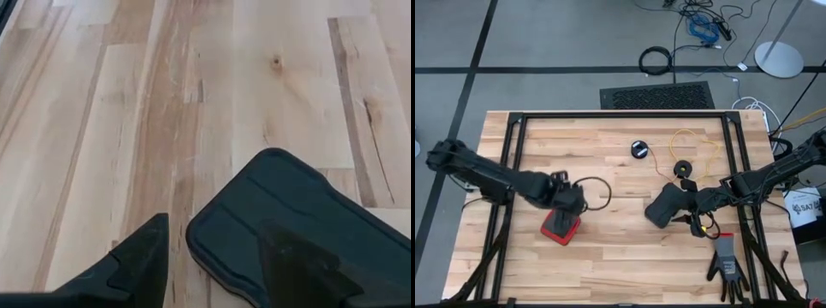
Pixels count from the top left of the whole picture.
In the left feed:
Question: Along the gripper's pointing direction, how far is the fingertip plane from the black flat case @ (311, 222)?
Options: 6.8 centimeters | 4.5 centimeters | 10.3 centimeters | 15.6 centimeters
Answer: 6.8 centimeters

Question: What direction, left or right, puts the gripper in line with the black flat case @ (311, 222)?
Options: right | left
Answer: right

